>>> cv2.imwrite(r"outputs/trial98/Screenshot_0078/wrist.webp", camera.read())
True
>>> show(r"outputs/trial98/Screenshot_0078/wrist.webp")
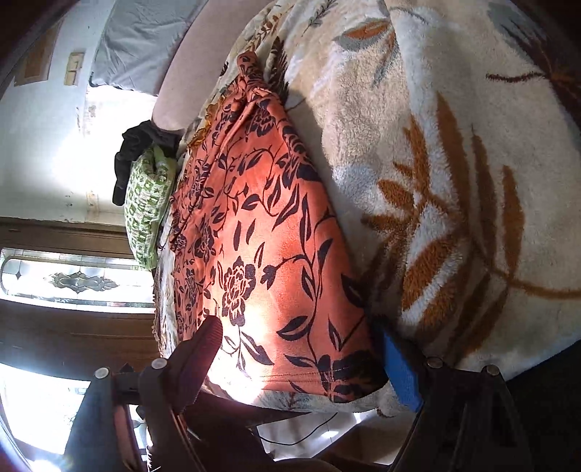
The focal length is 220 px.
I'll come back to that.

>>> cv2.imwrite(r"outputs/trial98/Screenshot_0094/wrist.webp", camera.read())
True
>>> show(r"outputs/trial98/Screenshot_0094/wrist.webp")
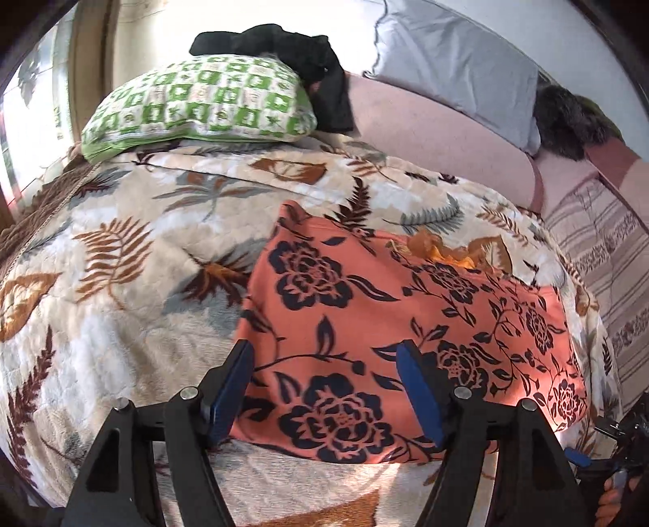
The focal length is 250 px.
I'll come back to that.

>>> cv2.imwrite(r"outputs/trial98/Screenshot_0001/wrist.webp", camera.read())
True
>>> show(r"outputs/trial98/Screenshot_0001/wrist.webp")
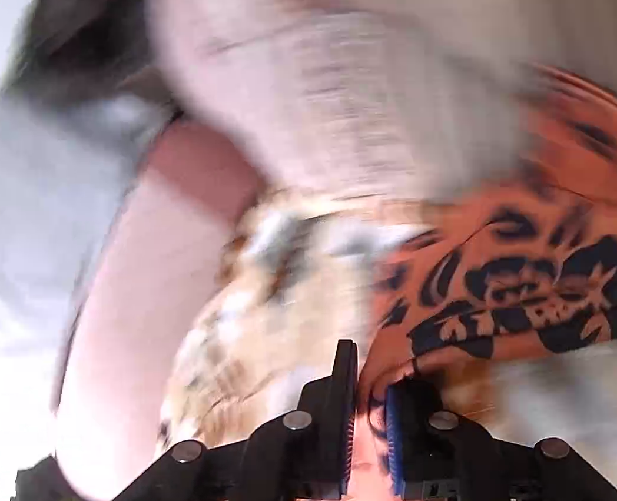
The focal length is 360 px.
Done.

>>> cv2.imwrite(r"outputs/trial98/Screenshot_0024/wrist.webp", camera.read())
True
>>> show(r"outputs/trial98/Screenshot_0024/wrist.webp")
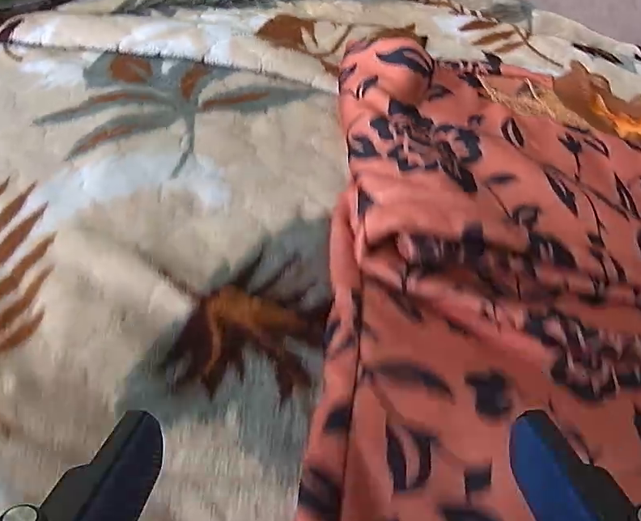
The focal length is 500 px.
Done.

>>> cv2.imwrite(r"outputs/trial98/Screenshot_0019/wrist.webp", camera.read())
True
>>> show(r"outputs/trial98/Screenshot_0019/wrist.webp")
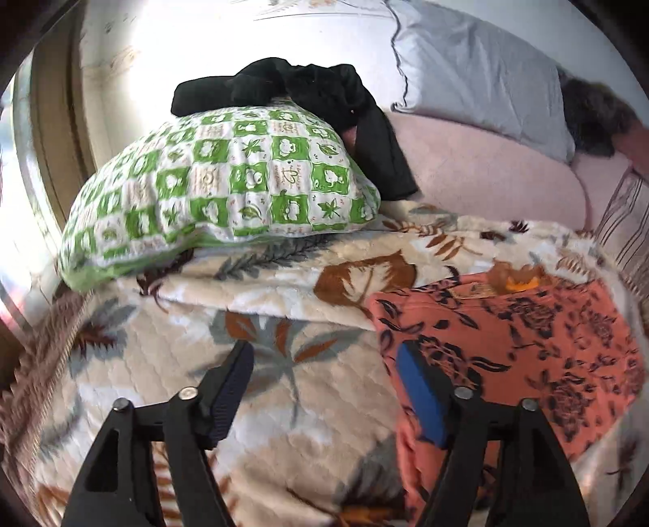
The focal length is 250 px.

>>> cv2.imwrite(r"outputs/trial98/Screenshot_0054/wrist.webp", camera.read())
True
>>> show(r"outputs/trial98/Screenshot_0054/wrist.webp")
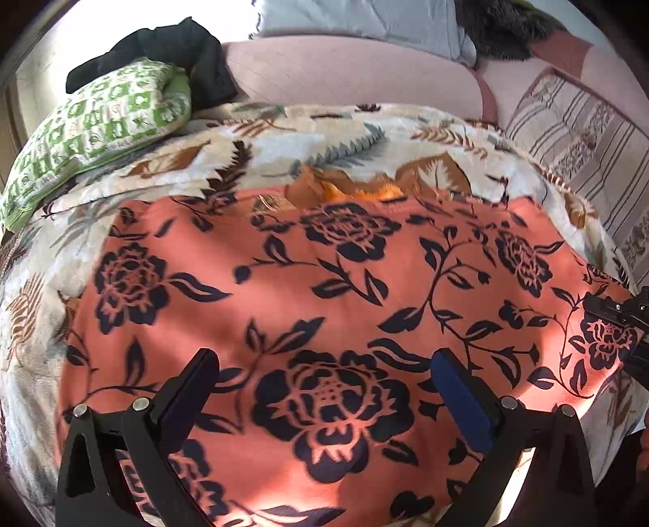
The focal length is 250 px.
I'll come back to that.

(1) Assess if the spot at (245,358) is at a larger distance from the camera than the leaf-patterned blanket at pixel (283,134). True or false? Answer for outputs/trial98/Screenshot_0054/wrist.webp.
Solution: false
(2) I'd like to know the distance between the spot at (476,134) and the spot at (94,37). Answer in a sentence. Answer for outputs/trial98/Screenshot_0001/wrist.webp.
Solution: The spot at (94,37) lies at a distance from the spot at (476,134) of about 61.3 centimeters.
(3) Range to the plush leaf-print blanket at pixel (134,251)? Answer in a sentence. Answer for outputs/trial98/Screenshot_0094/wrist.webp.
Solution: The plush leaf-print blanket at pixel (134,251) is at a depth of 22.8 centimeters.
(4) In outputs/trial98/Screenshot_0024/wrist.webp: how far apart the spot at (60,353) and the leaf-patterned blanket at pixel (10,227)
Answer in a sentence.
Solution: The distance from the spot at (60,353) to the leaf-patterned blanket at pixel (10,227) is 8.6 centimeters.
